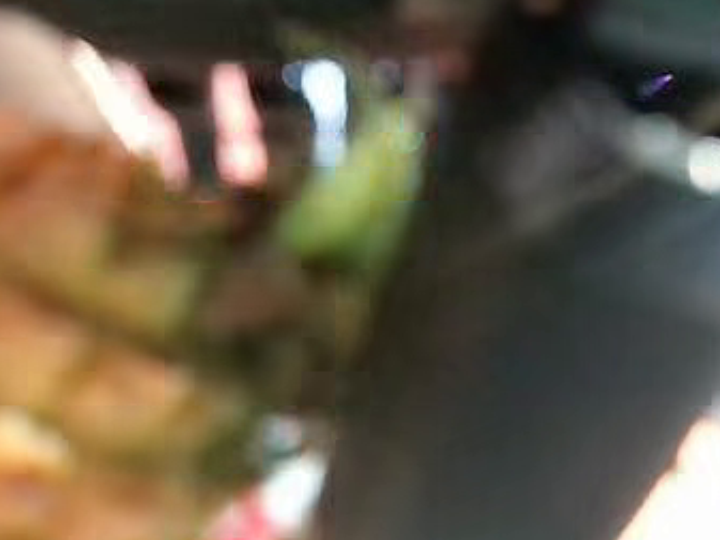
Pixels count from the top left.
Tell me the distance between the camera and pixel (436, 45). [metres]
Answer: Approximately 0.058 meters.
I'd like to know the distance between pixel (417, 99) and pixel (30, 385). [metres]
Answer: That's roughly 0.057 meters.
From where this photo was taken, how far away is pixel (330, 186)? [metres]
Answer: Depth: 0.090 meters.
What is the distance between the camera and pixel (436, 470)? [metres]
Answer: Approximately 0.065 meters.
Work out how far pixel (357, 304) is from the camera's viewpoint. [metres]
Answer: The camera is 0.089 meters from pixel (357, 304).
Checking: how far is pixel (30, 385) from my camera right now? [metres]
Answer: Roughly 0.075 meters from the viewpoint.
